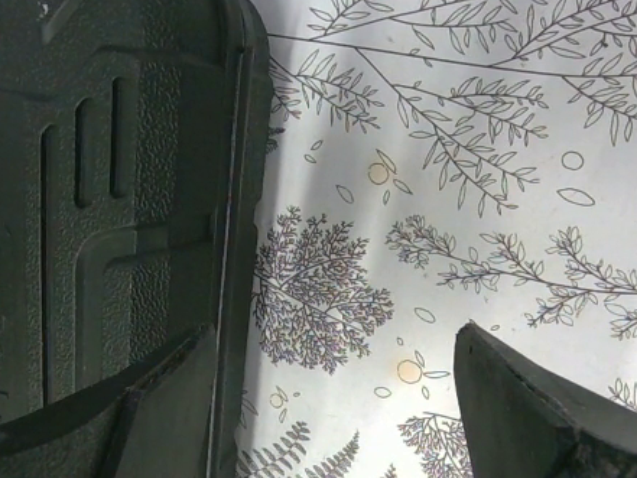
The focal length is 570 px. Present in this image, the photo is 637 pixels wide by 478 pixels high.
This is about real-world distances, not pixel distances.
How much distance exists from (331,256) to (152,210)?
7.3cm

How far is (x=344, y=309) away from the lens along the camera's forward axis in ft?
0.69

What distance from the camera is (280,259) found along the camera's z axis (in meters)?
0.22

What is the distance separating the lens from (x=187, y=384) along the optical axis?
0.12m

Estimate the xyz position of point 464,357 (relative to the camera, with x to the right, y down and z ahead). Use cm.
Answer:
(3.6, 2.9, 13.6)

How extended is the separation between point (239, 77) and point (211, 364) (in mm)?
85

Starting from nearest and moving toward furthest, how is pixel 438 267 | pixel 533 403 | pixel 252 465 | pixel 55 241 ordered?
pixel 533 403, pixel 55 241, pixel 438 267, pixel 252 465

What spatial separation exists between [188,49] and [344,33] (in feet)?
0.20

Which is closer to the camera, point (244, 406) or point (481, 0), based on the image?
point (481, 0)

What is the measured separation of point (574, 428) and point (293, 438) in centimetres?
16.5

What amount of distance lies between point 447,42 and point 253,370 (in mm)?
142

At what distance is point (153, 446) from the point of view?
0.10m

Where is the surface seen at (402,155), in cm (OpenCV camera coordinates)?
(2.8, -2.8, 19.2)

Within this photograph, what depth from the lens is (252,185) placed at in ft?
0.64

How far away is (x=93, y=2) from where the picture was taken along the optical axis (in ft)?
0.49

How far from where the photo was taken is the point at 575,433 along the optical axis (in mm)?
75

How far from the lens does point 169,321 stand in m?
0.17

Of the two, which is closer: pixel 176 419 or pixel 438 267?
pixel 176 419

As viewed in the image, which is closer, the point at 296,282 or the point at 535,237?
the point at 535,237

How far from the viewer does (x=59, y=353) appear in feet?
0.58

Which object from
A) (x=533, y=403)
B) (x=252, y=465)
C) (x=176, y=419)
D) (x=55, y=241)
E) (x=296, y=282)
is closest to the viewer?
(x=533, y=403)

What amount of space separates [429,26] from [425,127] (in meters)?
0.03

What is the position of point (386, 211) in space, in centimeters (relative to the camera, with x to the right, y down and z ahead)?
(2.4, -0.9, 19.7)
